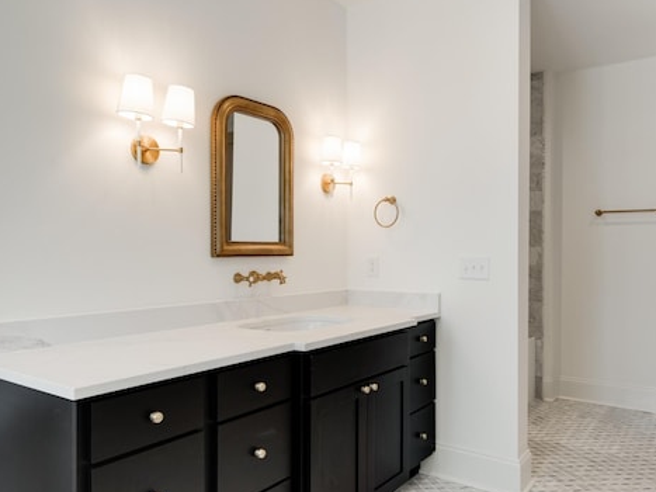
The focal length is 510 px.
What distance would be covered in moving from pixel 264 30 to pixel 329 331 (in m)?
1.53

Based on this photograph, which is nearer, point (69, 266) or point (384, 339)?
point (69, 266)

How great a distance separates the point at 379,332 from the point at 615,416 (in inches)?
93.9

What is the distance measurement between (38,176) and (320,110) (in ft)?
5.04

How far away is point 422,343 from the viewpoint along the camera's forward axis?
2556mm

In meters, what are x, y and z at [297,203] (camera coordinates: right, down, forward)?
(-0.16, -0.23, 2.76)

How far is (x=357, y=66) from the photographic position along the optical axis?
9.98 feet

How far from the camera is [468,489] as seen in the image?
2.46 meters

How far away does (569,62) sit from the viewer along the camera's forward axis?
3741 millimetres

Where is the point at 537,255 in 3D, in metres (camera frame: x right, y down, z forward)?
(1.64, 0.07, 3.86)

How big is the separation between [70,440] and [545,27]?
3.33 meters

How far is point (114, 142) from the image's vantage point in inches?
78.2

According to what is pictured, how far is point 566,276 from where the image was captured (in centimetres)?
394

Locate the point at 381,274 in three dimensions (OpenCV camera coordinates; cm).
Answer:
(31, 17, 292)

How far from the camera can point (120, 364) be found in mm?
1493

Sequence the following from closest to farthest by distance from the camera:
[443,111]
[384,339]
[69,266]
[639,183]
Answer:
[69,266] → [384,339] → [443,111] → [639,183]

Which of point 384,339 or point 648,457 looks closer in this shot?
point 384,339

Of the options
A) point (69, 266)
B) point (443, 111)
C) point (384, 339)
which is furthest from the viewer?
point (443, 111)

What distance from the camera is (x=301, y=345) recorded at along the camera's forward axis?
1.82 metres

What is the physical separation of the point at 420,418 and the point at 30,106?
209cm

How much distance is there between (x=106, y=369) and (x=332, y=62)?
2.17 m

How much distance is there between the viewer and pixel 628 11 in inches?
115
